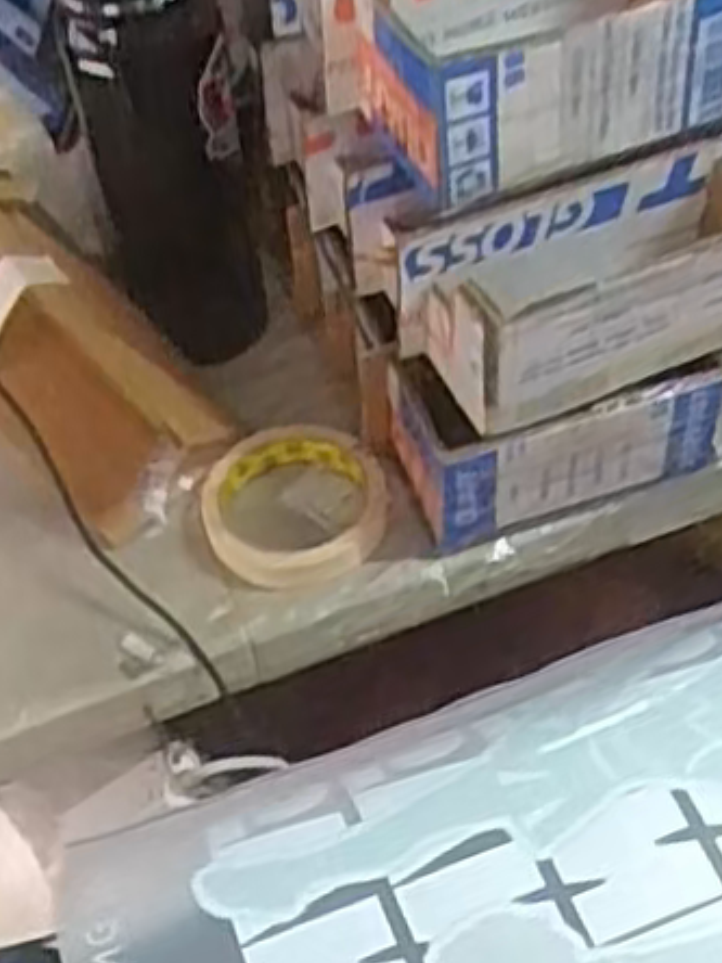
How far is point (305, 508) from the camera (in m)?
0.690
